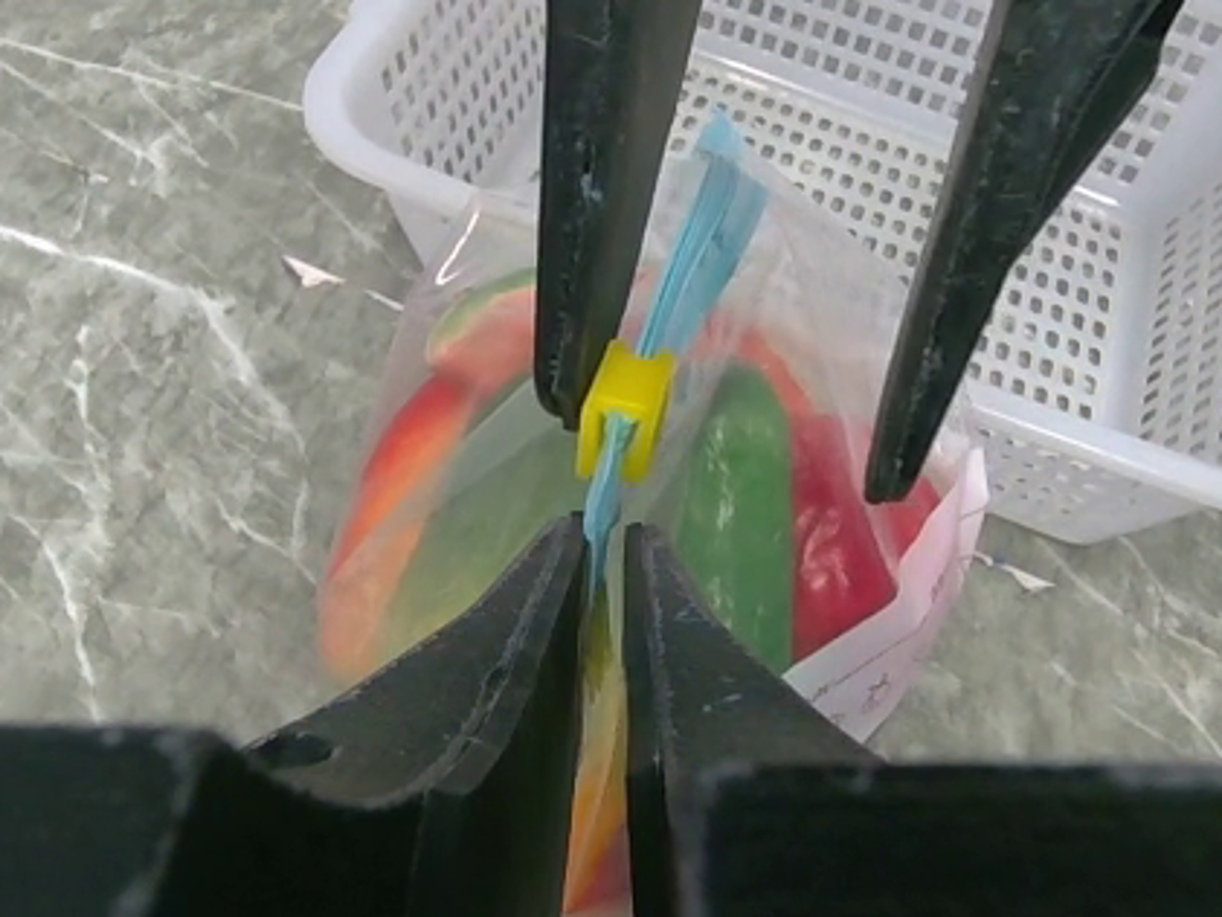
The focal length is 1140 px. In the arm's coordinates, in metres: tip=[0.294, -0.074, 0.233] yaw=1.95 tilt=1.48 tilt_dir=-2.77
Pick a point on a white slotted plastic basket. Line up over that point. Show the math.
White slotted plastic basket: at (1171, 364)
Going straight down, the gripper lands at: (604, 548)
Error right in the picture ≈ 0.236 m
Error up in the picture ≈ 0.205 m
Picture right, in the arm's axes = (cos(yaw), sin(yaw)) = (cos(1.95), sin(1.95)) = (-0.370, 0.929)
Picture up, in the arm's axes = (-sin(yaw), cos(yaw)) = (-0.929, -0.370)
Move = error right · picture right + error up · picture up = 0.236 · (-0.370, 0.929) + 0.205 · (-0.929, -0.370) = (-0.278, 0.143) m
Goal = tip + move = (0.294, -0.074) + (-0.278, 0.143) = (0.016, 0.069) m
Length of the move = √((-0.278)² + 0.143²) = 0.313 m
Lined up to begin with (within 0.02 m)? 0.313 ≥ 0.02, so no
